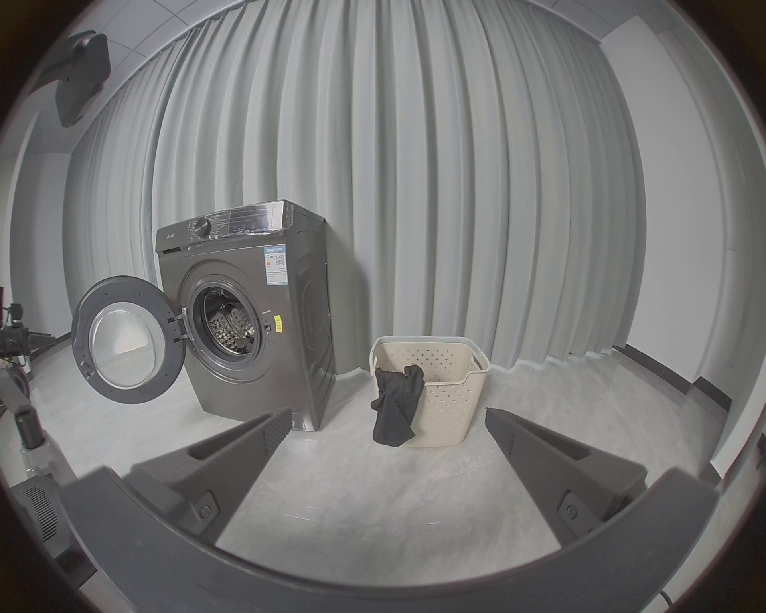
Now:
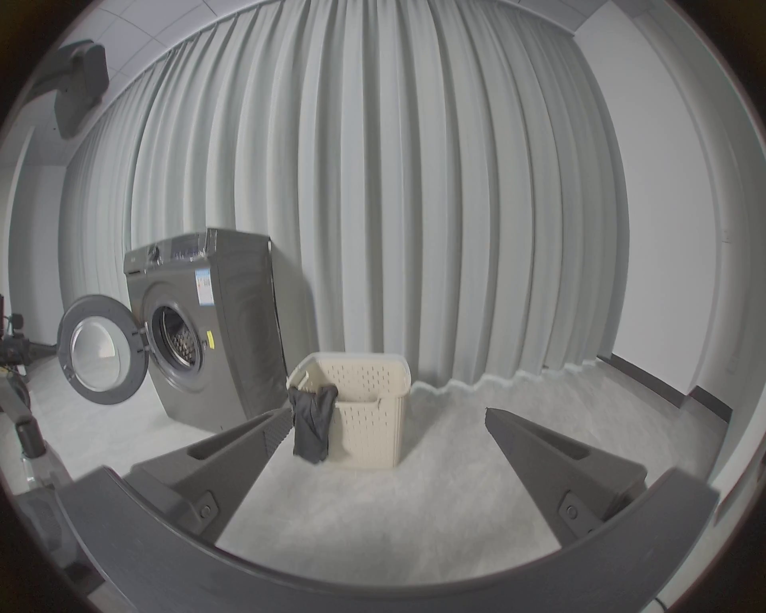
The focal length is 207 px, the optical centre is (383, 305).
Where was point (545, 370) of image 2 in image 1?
[570, 356]
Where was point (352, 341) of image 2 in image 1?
[402, 328]
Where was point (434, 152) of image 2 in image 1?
[487, 148]
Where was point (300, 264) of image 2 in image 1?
[353, 249]
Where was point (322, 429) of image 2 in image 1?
[412, 409]
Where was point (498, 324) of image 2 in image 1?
[535, 312]
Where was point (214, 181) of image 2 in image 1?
[255, 159]
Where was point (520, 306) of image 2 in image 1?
[554, 296]
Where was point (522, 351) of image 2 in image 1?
[551, 338]
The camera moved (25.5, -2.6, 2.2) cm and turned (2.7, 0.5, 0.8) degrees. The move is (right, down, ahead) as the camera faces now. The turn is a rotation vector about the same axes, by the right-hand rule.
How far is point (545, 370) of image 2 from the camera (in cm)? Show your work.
Same point in image 1: (570, 356)
Lens distortion: too large to triangulate
Depth by eye ~ 110.7 cm
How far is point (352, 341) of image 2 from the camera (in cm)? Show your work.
Same point in image 1: (402, 328)
Lens distortion: small
With the camera's turn undone = (402, 328) rotated by (-2.7, -0.5, -0.8) degrees = (401, 338)
Shift in x = 401 - 352 = 49 px
Pixels from centre = 401 - 383 = 18 px
Depth = (focal length * move right - pixels from centre * move ahead) / shift = (207 * 25.5 - 18 * 2.2) / 49 = (5278.5 - 39.6) / 49 = 5238.9 / 49 = 106.9 cm
